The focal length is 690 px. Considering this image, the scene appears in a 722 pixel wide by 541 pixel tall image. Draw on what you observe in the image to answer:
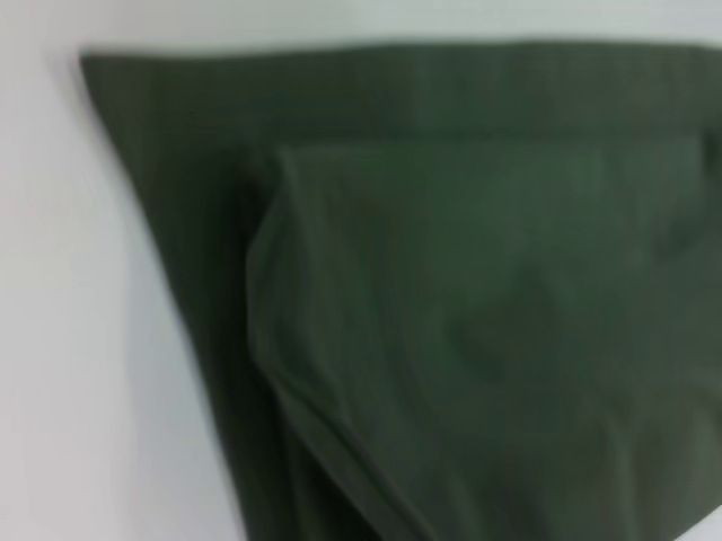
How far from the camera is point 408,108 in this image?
0.328m

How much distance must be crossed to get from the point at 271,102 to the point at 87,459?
0.518 ft

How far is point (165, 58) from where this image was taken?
0.872ft

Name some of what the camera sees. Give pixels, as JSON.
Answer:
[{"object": "shirt", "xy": [475, 327]}]

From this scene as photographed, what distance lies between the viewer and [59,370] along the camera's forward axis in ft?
0.704

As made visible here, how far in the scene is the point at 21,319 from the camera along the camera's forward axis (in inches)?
8.44

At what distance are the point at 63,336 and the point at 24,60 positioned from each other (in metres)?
0.098

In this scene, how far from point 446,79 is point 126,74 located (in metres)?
0.159

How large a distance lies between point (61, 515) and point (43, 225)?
0.299ft

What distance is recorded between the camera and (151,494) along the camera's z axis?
21.7 centimetres

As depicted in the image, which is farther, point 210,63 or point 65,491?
point 210,63

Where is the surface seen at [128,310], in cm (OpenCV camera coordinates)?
(-7.5, 1.2, 23.2)

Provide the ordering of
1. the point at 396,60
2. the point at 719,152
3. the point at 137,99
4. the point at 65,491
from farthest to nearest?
the point at 719,152
the point at 396,60
the point at 137,99
the point at 65,491

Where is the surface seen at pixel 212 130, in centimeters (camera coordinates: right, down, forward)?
(-5.5, -5.7, 27.2)

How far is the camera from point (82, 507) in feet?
0.656

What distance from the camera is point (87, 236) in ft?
0.762

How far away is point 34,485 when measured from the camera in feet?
0.656

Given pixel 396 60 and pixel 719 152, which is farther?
pixel 719 152
